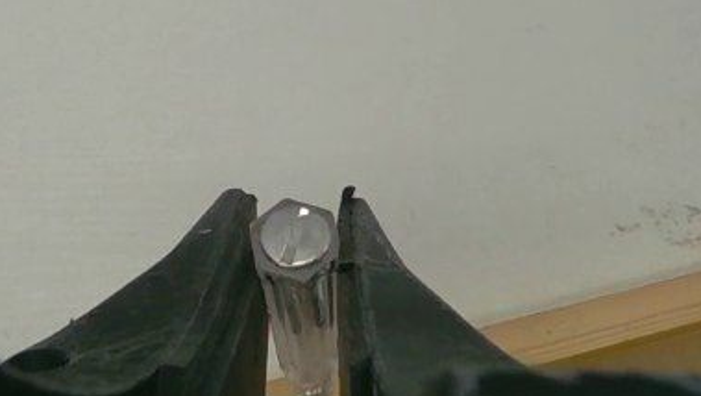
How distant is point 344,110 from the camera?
0.993 ft

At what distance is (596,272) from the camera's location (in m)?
0.28

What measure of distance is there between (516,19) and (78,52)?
178 millimetres

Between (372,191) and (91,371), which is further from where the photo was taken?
(372,191)

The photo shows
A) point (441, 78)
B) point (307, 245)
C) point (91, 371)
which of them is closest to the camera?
point (91, 371)

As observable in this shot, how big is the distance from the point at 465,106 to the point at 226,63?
9.4cm

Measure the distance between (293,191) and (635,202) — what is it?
125 millimetres

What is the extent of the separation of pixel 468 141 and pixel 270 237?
0.20 metres

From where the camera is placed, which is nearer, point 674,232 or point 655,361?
point 655,361

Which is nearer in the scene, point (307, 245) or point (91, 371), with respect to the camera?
point (91, 371)

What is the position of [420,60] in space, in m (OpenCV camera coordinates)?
(0.028, -0.055, 0.317)

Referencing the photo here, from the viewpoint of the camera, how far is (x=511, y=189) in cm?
29.5

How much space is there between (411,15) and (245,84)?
0.08 m

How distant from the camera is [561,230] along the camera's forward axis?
0.29 m

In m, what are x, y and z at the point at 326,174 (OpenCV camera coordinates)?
(-0.009, -0.009, 0.290)

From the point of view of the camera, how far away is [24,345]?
0.829ft

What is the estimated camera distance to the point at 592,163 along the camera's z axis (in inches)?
11.93

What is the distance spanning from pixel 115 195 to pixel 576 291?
0.531 ft

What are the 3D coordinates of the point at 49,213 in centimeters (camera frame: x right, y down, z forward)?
(-10.3, 0.5, 27.3)

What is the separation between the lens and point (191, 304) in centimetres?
9.2

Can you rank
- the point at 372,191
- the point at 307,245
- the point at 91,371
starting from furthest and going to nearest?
the point at 372,191, the point at 307,245, the point at 91,371

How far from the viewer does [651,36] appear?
0.34 meters

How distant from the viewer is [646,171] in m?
0.30
